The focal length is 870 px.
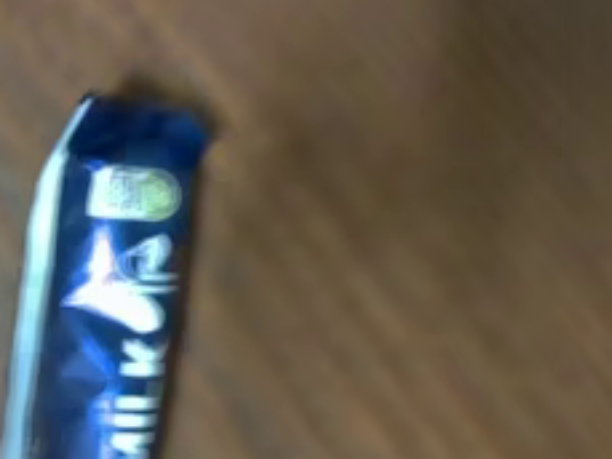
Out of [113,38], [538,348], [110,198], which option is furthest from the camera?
[538,348]

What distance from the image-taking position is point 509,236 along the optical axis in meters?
0.234

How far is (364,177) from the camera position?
0.224 m

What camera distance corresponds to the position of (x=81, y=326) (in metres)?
0.181

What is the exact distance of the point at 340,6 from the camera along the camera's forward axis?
0.726 feet

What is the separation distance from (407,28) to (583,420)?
0.360ft

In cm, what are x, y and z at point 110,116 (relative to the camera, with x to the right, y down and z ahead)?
(-4.3, -2.5, 18.7)

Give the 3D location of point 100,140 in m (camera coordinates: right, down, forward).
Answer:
(-0.044, -0.019, 0.183)

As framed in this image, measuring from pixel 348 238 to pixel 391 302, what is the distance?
20 millimetres

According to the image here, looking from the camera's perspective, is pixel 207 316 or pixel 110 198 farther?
pixel 207 316

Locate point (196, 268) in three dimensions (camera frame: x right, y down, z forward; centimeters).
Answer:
(-2.7, 0.9, 21.2)

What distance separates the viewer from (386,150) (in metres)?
0.225

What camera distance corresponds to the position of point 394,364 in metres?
0.226

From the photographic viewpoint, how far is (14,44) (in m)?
0.199

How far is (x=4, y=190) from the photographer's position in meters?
0.198

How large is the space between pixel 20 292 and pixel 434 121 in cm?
11.0

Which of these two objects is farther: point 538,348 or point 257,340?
point 538,348

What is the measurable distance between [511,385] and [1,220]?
0.135 meters

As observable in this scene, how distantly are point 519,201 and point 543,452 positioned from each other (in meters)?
0.065

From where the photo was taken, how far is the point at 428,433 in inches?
9.02

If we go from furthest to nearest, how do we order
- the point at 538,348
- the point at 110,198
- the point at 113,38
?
the point at 538,348
the point at 113,38
the point at 110,198

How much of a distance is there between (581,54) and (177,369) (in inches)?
5.03

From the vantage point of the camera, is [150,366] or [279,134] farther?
[279,134]
